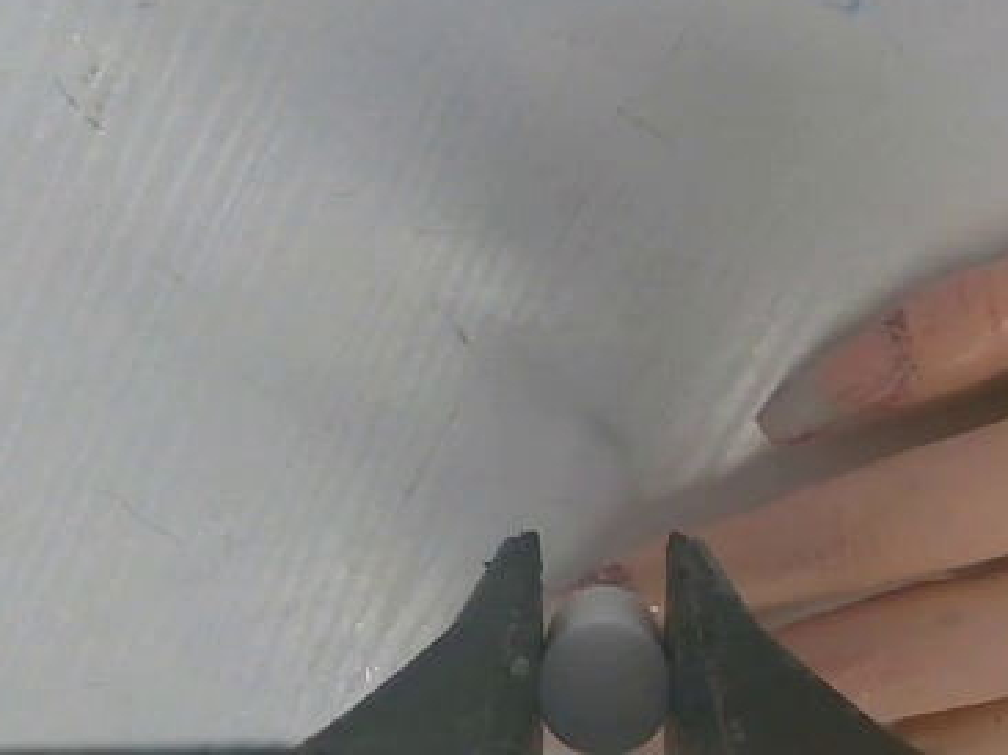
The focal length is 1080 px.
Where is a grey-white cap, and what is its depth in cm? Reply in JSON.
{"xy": [607, 679], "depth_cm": 11.8}
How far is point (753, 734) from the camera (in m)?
0.082
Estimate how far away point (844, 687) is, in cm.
15.5
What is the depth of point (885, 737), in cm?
8.3
